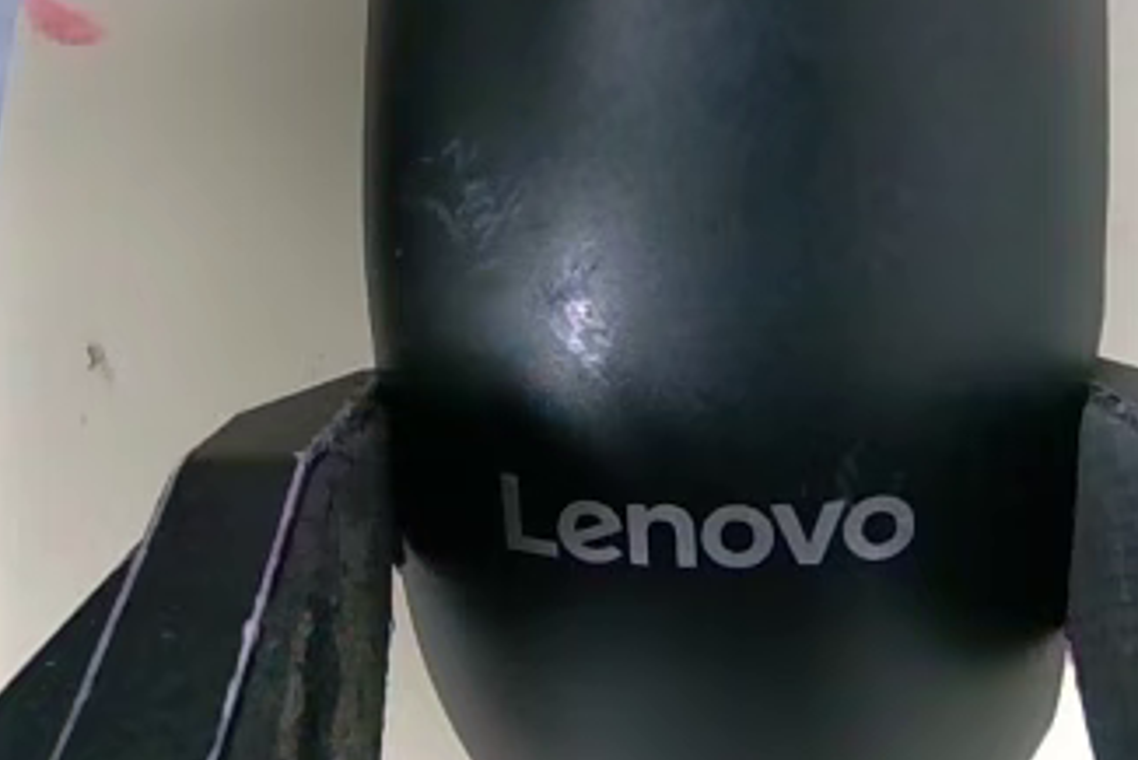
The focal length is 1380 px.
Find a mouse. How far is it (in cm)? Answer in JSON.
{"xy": [737, 8], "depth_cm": 8.8}
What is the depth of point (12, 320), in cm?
14.4
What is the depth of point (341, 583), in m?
0.081
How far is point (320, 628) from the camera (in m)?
0.076
